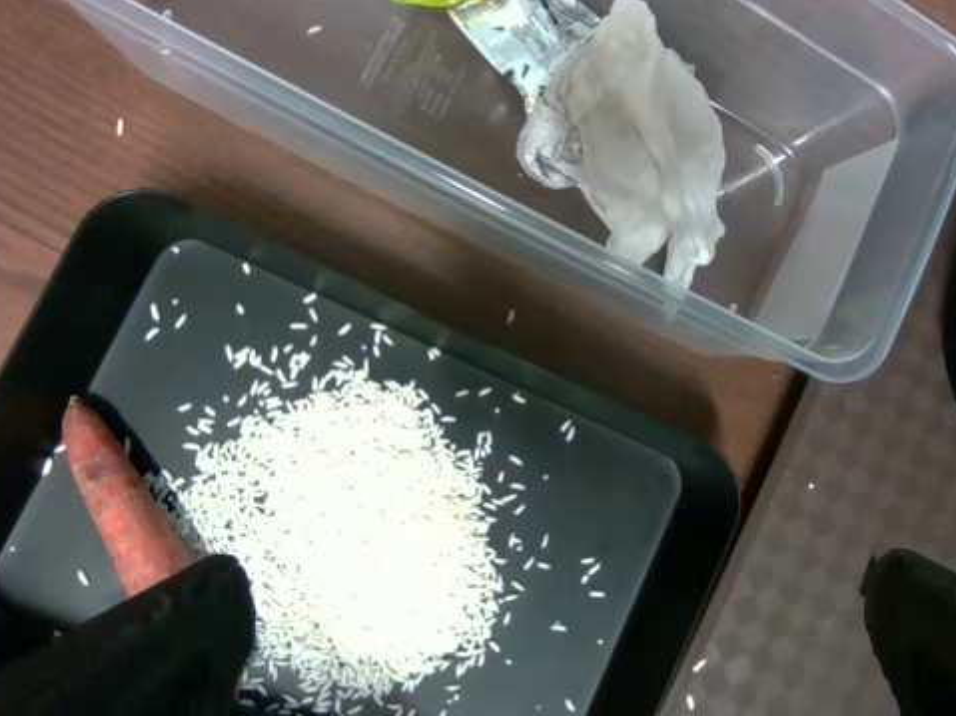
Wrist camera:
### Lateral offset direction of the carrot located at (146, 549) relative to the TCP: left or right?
left

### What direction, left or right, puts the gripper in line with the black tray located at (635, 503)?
right

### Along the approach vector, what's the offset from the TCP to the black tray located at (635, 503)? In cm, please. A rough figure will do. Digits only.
17

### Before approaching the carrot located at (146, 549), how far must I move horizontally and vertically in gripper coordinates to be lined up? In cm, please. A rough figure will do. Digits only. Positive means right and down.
(-15, 10)

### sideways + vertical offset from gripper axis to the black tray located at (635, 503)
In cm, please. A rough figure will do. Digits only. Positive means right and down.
(4, 12)

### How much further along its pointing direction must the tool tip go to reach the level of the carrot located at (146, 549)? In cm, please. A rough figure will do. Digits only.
11

